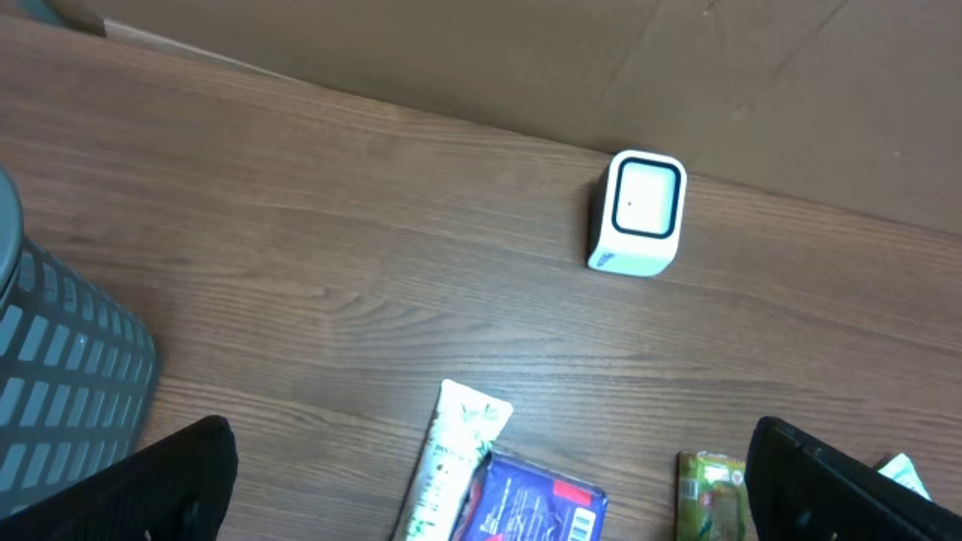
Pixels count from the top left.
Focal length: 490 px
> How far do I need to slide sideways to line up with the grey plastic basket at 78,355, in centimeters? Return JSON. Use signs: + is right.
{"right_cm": -27.8}
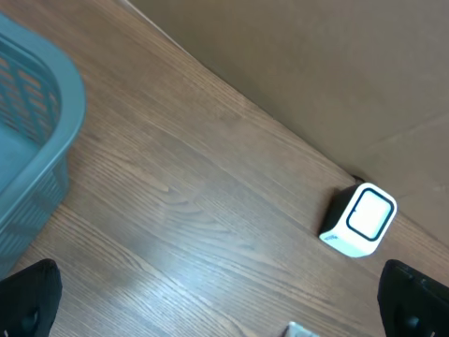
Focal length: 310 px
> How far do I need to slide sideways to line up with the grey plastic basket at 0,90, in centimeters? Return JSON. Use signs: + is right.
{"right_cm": -25.2}
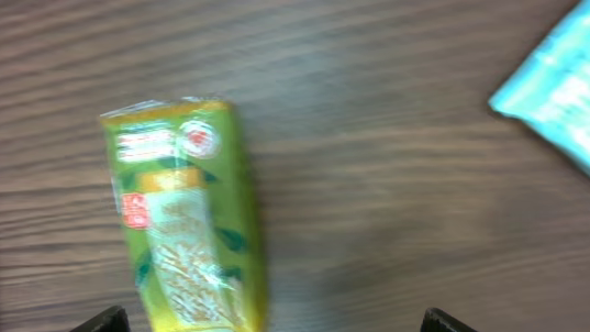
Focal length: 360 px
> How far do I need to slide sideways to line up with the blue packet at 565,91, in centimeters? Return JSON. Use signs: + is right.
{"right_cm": 14.7}
